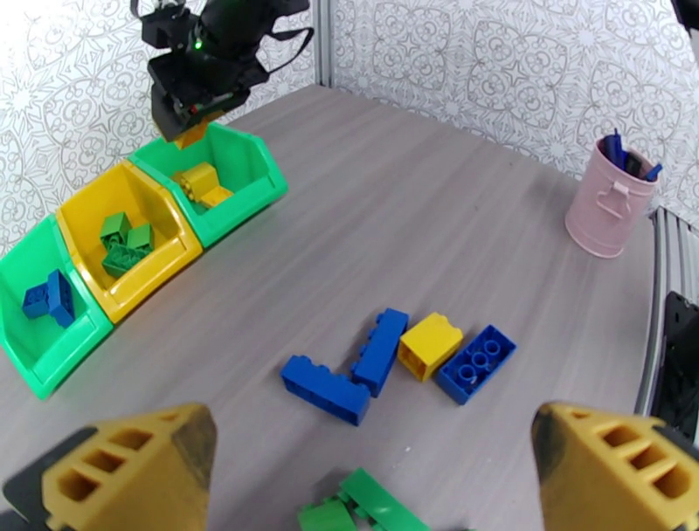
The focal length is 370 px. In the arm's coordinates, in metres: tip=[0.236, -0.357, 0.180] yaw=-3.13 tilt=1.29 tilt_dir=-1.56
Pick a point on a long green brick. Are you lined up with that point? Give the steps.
Long green brick: pixel (360, 487)
Going straight down, the gripper lands at: (363, 495)
Offset right in the picture ≈ -0.002 m
Offset up in the picture ≈ 0.005 m
Picture right, in the arm's axes = (cos(yaw), sin(yaw)) = (cos(-3.13), sin(-3.13)) = (-1.000, -0.012)
Picture up, in the arm's axes = (-sin(yaw), cos(yaw)) = (0.012, -1.000)
Move = offset right · picture right + offset up · picture up = -0.002 · (-1.000, -0.012) + 0.005 · (0.012, -1.000) = (0.002, -0.005) m
Goal = tip + move = (0.236, -0.357) + (0.002, -0.005) = (0.238, -0.362) m
Length of the move = √(0.002² + (-0.005)²) = 0.005 m
Lined up (within 0.02 m)? 0.005 < 0.02, so yes
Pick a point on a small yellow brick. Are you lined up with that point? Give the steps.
Small yellow brick: pixel (432, 340)
Going straight down, the gripper lands at: (363, 495)
Offset right in the picture ≈ 0.052 m
Offset up in the picture ≈ 0.116 m
Picture right, in the arm's axes = (cos(yaw), sin(yaw)) = (cos(-3.13), sin(-3.13)) = (-1.000, -0.012)
Picture up, in the arm's axes = (-sin(yaw), cos(yaw)) = (0.012, -1.000)
Move = offset right · picture right + offset up · picture up = 0.052 · (-1.000, -0.012) + 0.116 · (0.012, -1.000) = (-0.051, -0.117) m
Goal = tip + move = (0.236, -0.357) + (-0.051, -0.117) = (0.185, -0.474) m
Length of the move = √((-0.051)² + (-0.117)²) = 0.128 m
Lined up (within 0.02 m)? 0.128 ≥ 0.02, so no
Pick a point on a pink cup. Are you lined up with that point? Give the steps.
Pink cup: pixel (610, 202)
Going straight down, the gripper lands at: (363, 495)
Offset right in the picture ≈ 0.265 m
Offset up in the picture ≈ 0.241 m
Picture right, in the arm's axes = (cos(yaw), sin(yaw)) = (cos(-3.13), sin(-3.13)) = (-1.000, -0.012)
Picture up, in the arm's axes = (-sin(yaw), cos(yaw)) = (0.012, -1.000)
Move = offset right · picture right + offset up · picture up = 0.265 · (-1.000, -0.012) + 0.241 · (0.012, -1.000) = (-0.262, -0.244) m
Goal = tip + move = (0.236, -0.357) + (-0.262, -0.244) = (-0.026, -0.601) m
Length of the move = √((-0.262)² + (-0.244)²) = 0.358 m
Lined up (within 0.02 m)? 0.358 ≥ 0.02, so no
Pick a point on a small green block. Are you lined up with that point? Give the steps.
Small green block: pixel (114, 227)
Going straight down, the gripper lands at: (363, 495)
Offset right in the picture ≈ -0.288 m
Offset up in the picture ≈ 0.237 m
Picture right, in the arm's axes = (cos(yaw), sin(yaw)) = (cos(-3.13), sin(-3.13)) = (-1.000, -0.012)
Picture up, in the arm's axes = (-sin(yaw), cos(yaw)) = (0.012, -1.000)
Move = offset right · picture right + offset up · picture up = -0.288 · (-1.000, -0.012) + 0.237 · (0.012, -1.000) = (0.291, -0.234) m
Goal = tip + move = (0.236, -0.357) + (0.291, -0.234) = (0.527, -0.591) m
Length of the move = √(0.291² + (-0.234)²) = 0.373 m
Lined up (within 0.02 m)? 0.373 ≥ 0.02, so no
